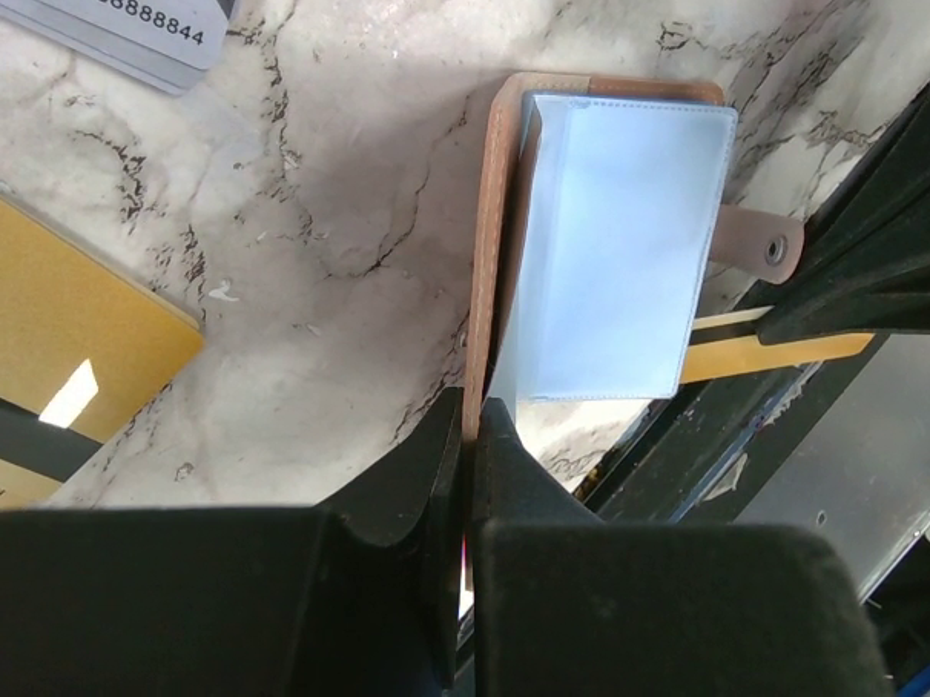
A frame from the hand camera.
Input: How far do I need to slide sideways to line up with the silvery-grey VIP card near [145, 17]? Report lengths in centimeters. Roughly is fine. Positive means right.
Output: -6
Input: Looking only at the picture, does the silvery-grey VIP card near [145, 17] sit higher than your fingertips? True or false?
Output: true
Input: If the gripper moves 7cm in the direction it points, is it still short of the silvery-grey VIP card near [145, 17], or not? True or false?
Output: false
